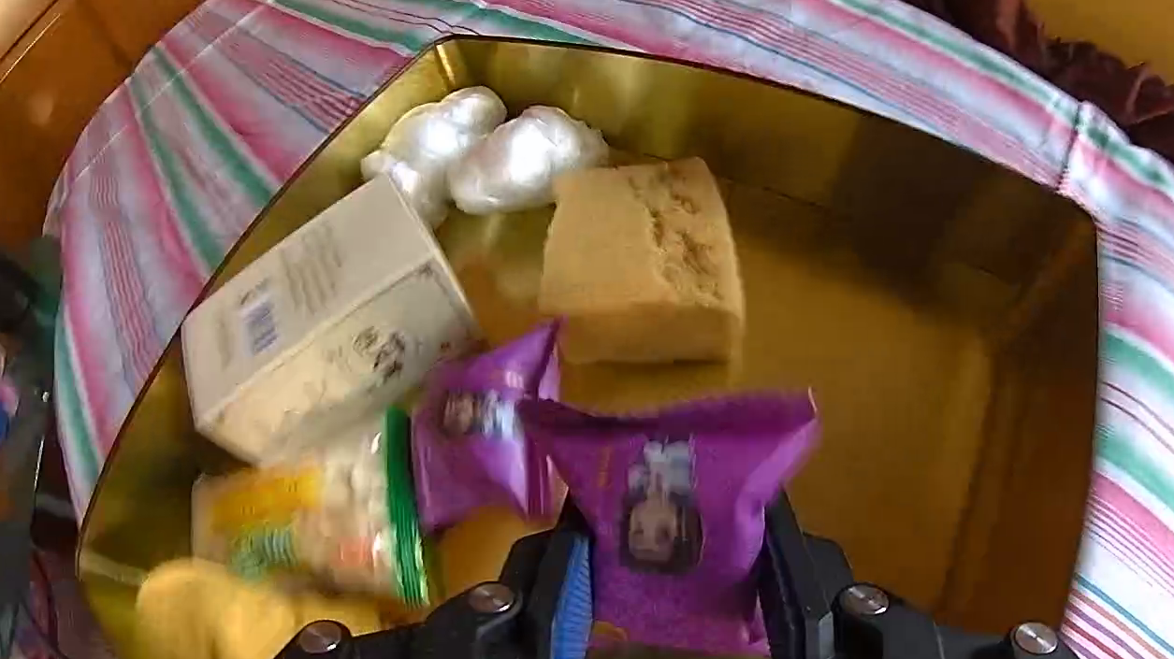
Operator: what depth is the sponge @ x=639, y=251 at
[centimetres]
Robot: 17 centimetres
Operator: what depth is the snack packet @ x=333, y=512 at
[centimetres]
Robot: 14 centimetres
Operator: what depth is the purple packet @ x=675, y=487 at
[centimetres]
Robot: 9 centimetres
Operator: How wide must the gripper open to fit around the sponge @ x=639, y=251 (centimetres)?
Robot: 6 centimetres
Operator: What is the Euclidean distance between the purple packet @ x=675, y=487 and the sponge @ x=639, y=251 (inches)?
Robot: 4 inches
